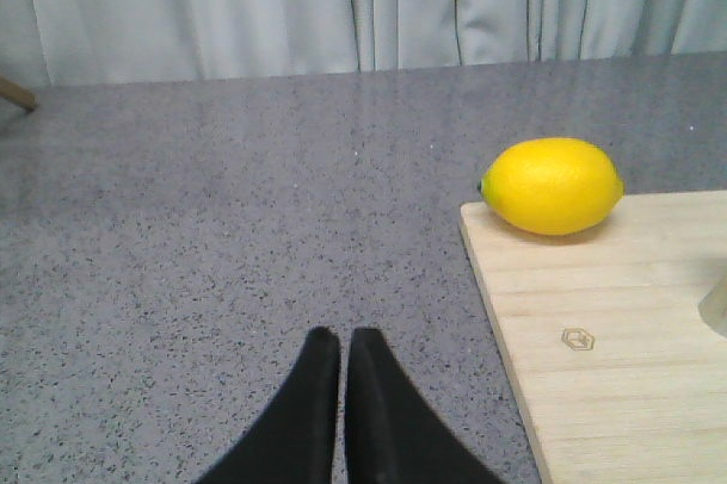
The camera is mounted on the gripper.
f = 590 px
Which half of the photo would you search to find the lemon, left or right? right
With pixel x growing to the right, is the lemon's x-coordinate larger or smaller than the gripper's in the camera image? larger
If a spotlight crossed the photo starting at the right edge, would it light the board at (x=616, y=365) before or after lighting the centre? before
